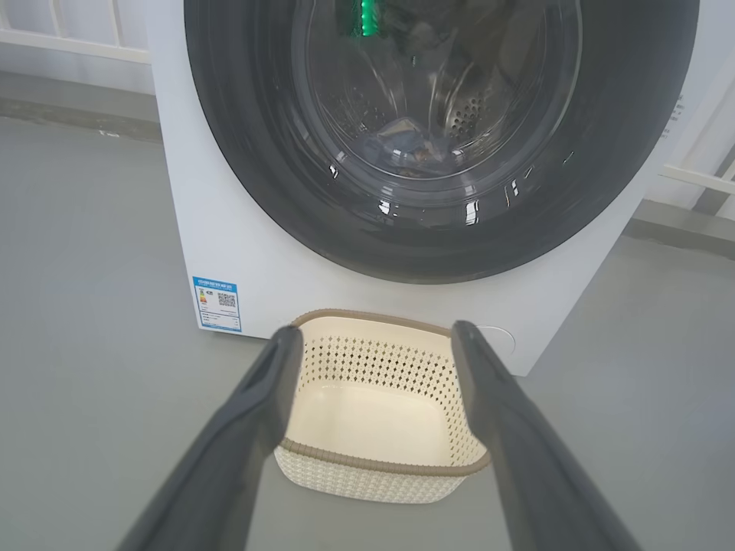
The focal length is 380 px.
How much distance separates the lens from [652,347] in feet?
2.521

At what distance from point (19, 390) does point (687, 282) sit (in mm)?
1501

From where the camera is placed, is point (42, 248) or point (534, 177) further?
point (42, 248)

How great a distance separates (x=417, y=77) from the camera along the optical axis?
0.394m

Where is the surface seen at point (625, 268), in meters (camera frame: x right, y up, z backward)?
(0.745, 0.018, -1.027)

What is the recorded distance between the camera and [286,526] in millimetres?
439

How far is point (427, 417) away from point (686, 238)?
4.019ft

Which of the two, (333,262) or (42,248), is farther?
(42,248)

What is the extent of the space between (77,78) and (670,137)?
59.63 inches

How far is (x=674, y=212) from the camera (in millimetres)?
1264

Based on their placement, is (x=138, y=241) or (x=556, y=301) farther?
(x=138, y=241)

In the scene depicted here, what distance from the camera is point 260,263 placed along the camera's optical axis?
525 millimetres

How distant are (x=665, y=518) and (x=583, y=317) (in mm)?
419

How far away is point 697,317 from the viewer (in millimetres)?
889

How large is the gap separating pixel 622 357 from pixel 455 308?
0.451 metres

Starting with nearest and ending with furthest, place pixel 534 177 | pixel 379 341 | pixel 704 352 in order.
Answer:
1. pixel 534 177
2. pixel 379 341
3. pixel 704 352

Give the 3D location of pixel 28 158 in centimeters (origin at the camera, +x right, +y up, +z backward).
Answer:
(-89.1, 30.9, -98.3)

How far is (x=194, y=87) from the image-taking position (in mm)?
393

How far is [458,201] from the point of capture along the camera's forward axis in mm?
444

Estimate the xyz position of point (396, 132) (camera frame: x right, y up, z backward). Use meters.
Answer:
(0.034, 0.169, -0.433)

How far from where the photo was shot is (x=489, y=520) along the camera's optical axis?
1.525 feet

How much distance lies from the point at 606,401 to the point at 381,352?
420 mm

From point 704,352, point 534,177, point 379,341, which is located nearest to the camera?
point 534,177
